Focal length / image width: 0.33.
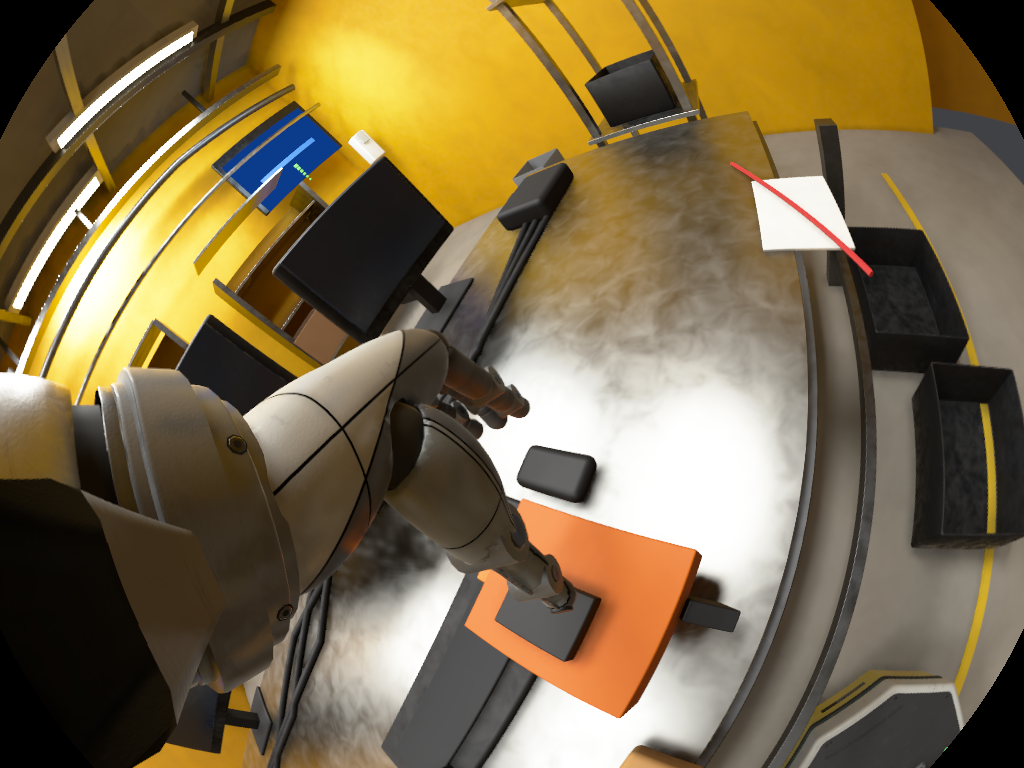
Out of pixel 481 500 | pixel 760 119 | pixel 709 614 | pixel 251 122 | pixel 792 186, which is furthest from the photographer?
pixel 251 122

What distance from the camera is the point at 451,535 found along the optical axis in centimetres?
9.1

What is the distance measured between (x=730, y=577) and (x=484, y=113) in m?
3.78

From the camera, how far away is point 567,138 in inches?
103.70

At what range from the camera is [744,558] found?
0.28 meters

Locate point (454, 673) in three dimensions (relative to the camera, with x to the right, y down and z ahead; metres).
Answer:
(-0.081, 0.408, 0.356)

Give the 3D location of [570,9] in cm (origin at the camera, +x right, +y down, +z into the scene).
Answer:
(44.5, -284.9, 143.9)

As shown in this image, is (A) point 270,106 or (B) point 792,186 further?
(A) point 270,106

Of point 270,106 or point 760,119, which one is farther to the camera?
point 270,106

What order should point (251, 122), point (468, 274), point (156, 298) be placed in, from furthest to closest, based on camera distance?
point (251, 122) → point (156, 298) → point (468, 274)

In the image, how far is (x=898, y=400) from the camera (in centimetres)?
63.2

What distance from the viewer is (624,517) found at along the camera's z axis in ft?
1.29

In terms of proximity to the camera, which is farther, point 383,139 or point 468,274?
point 383,139

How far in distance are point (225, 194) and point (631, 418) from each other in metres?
4.80

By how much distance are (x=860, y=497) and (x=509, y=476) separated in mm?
909

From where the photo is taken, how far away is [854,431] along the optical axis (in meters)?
0.72

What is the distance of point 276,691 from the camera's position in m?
0.54

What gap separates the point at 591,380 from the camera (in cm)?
54.7

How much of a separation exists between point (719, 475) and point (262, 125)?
16.012 ft

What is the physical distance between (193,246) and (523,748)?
4.73 m

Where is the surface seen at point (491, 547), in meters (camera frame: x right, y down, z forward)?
(-0.006, 0.051, 0.098)

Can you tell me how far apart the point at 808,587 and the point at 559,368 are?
3.310 feet

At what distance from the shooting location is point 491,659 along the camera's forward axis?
34.6 centimetres
